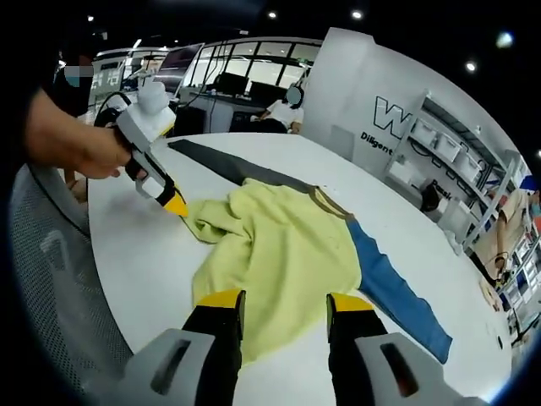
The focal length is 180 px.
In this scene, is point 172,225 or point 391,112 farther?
point 391,112

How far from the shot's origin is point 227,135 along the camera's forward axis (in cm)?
66.5

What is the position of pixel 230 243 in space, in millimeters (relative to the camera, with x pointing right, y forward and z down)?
(-71, 239, 43)

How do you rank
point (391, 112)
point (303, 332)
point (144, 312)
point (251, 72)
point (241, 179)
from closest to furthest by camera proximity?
point (144, 312) < point (303, 332) < point (241, 179) < point (391, 112) < point (251, 72)

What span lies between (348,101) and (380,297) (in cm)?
268.0

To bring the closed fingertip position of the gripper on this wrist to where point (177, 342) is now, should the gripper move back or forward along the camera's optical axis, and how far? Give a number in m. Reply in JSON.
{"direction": "back", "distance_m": 0.082}

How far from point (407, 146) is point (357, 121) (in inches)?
31.79

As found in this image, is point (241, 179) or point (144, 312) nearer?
point (144, 312)

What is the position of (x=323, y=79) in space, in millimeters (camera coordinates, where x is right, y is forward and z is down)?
(621, 2075, -1968)

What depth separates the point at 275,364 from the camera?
139mm

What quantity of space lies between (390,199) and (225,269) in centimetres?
81.3

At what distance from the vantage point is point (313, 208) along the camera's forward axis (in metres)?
0.403

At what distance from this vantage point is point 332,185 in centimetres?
57.8

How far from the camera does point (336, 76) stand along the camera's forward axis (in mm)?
1983

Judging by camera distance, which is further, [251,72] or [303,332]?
[251,72]

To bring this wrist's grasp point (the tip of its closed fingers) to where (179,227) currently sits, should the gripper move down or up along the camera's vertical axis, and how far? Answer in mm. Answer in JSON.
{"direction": "up", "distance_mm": 32}

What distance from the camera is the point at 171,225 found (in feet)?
0.791

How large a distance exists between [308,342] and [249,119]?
93.64 inches

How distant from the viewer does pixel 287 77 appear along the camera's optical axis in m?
2.908

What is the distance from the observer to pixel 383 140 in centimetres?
211.9

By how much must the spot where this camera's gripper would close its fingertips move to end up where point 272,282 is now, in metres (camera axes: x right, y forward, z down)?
(-0.023, 0.097, 0.039)

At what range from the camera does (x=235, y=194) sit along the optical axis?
31.6 cm

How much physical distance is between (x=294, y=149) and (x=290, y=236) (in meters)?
0.594

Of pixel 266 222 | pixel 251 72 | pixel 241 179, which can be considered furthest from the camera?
pixel 251 72

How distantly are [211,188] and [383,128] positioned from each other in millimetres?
2605

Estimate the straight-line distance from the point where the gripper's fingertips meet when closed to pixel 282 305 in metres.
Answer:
0.088

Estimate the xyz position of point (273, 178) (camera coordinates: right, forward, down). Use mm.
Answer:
(-21, 460, -86)
